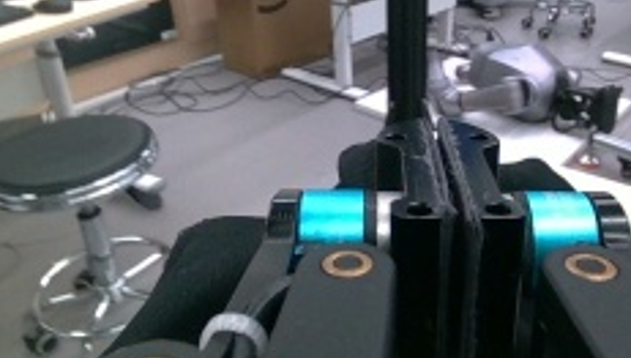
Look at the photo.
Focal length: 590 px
closer to viewer the spot at pixel x=391, y=6 vs the spot at pixel x=206, y=146 = spot at pixel x=391, y=6
more remote of the spot at pixel x=200, y=15 and the spot at pixel x=465, y=83 = spot at pixel x=200, y=15
depth to the spot at pixel x=230, y=88 (centimetres) = 267
the spot at pixel x=465, y=83 ↔ the spot at pixel x=200, y=15 distance (centimetres) = 136
